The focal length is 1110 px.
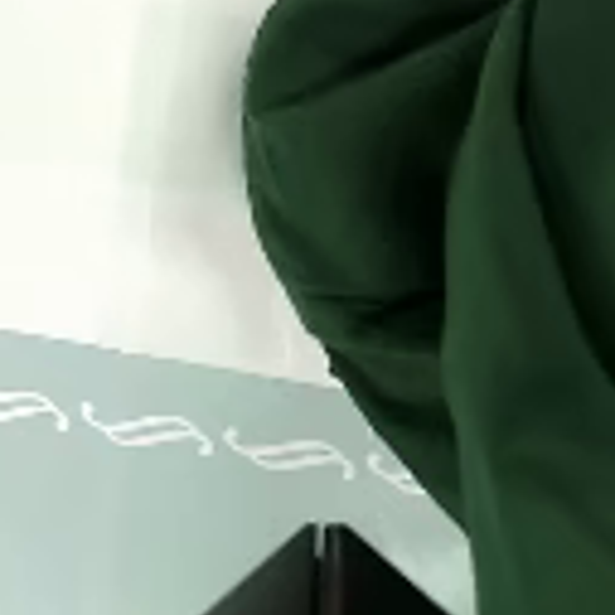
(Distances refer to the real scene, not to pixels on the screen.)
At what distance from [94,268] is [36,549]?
0.263 ft

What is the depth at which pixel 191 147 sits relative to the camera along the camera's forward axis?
0.258 meters

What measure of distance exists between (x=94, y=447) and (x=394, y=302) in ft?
0.308

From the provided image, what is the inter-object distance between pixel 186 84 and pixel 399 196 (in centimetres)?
6.2

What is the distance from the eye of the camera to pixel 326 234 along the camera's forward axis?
0.765ft

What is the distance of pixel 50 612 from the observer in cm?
29.8

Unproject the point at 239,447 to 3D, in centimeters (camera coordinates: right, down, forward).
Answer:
(-1.7, 3.6, 28.2)

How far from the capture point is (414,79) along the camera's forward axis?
0.218 metres

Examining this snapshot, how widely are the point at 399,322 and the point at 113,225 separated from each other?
74mm

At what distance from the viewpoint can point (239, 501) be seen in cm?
28.7

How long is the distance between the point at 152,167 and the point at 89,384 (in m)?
0.058

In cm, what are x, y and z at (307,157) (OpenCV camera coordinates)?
(0.0, -3.1, 22.7)

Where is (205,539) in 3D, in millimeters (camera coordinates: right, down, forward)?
(-27, 61, 291)

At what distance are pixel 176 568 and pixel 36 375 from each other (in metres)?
0.065

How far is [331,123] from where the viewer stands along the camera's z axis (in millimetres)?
223

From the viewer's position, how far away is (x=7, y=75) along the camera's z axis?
253 millimetres

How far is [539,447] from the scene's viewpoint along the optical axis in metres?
0.195

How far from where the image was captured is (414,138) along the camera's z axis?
0.722ft
